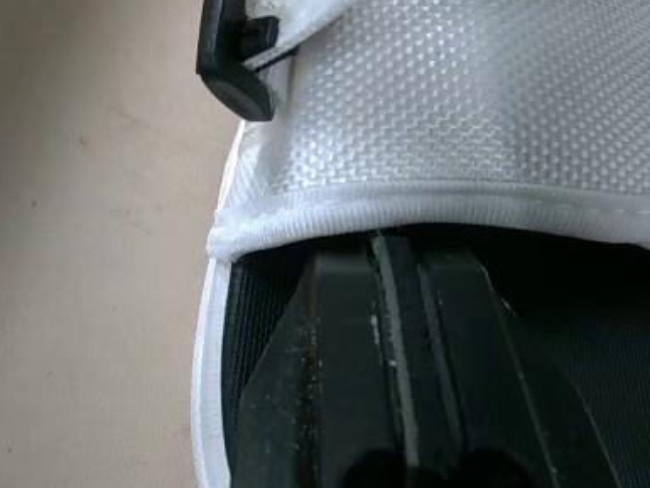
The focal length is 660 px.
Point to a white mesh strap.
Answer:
(510,65)

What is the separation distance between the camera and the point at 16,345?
0.125 m

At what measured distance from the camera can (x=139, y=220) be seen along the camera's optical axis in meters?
0.141

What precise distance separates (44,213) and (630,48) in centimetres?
11.6

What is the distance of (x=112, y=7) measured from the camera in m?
0.165

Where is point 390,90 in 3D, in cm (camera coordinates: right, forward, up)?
(0.9, 8.9, 2.1)

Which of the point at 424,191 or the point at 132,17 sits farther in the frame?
the point at 132,17

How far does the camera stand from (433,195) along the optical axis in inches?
3.27

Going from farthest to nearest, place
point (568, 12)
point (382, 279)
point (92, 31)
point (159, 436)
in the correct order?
point (92, 31)
point (159, 436)
point (568, 12)
point (382, 279)

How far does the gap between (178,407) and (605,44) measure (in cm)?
9.7

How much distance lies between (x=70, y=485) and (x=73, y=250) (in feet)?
0.147

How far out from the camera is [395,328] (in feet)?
0.221

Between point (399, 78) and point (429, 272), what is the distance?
3.0 cm

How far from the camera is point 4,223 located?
0.135 metres

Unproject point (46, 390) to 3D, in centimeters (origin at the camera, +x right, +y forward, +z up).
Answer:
(-5.1, 12.3, -2.7)

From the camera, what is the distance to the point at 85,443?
120mm

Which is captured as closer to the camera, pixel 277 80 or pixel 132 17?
pixel 277 80

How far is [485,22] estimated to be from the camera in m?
0.091
